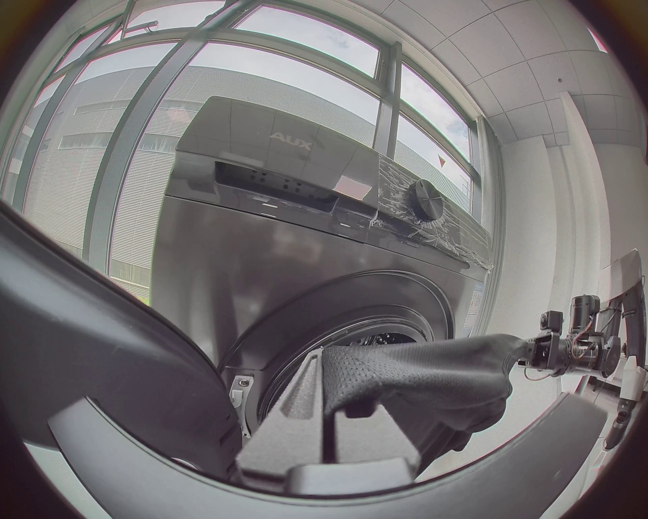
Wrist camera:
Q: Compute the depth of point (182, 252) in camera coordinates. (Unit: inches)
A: 5.2
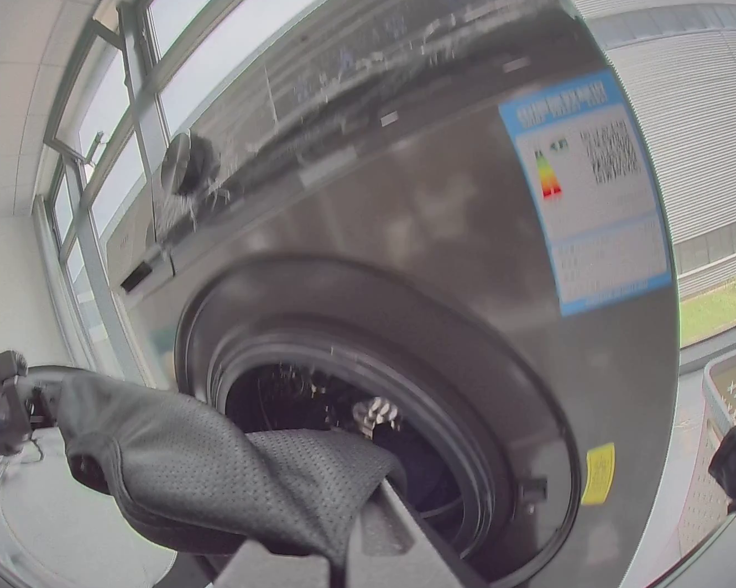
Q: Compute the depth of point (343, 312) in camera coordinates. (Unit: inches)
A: 8.0
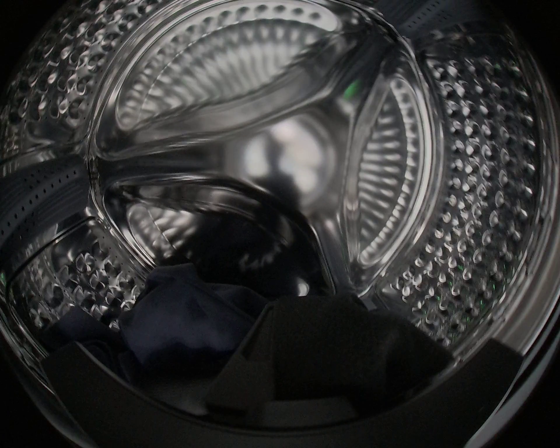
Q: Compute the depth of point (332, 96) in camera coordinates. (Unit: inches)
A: 4.1
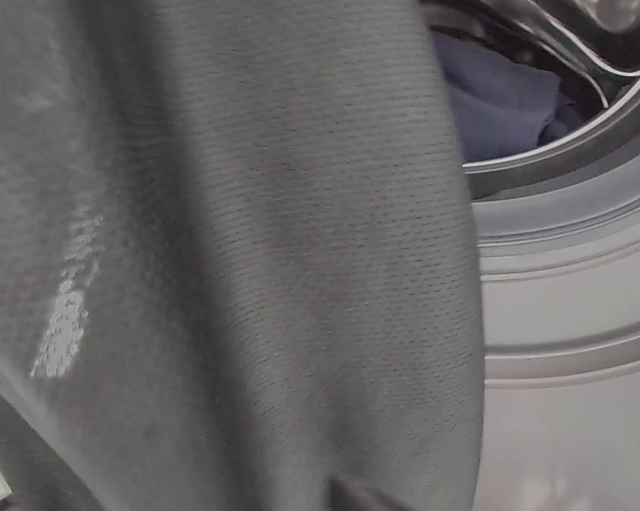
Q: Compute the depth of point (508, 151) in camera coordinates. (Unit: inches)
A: 8.9
